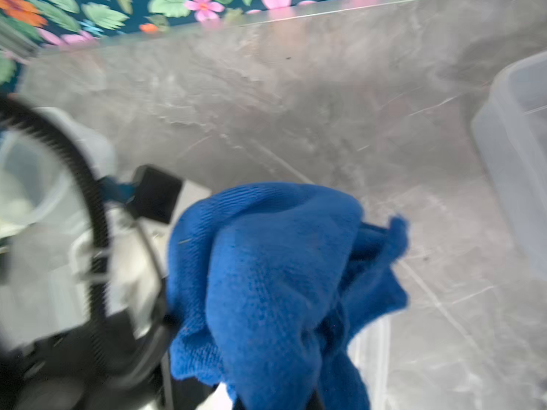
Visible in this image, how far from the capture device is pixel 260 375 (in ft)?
0.243

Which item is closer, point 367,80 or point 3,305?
point 367,80

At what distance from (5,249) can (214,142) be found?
43.2cm

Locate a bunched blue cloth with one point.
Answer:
(280, 283)

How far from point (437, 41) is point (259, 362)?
1.183ft

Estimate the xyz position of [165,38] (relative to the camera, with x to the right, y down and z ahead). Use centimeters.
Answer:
(-18.5, -26.6, 41.4)

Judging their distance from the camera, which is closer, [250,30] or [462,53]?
[462,53]

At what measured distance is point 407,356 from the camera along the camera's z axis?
24.0 centimetres

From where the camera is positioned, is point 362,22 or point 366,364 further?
point 362,22

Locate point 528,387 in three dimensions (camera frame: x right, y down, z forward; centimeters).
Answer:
(21.4, 14.4, 21.3)

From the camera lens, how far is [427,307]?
0.796ft

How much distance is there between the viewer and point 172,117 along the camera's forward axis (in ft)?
1.234

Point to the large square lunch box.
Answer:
(546, 158)

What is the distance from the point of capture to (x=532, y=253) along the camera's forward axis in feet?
0.735

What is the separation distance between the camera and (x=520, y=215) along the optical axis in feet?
0.745

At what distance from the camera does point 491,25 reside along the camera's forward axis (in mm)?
272

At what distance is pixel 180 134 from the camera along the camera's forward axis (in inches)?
14.40

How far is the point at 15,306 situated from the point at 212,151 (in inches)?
16.26

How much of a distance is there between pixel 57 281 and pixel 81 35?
45.1cm
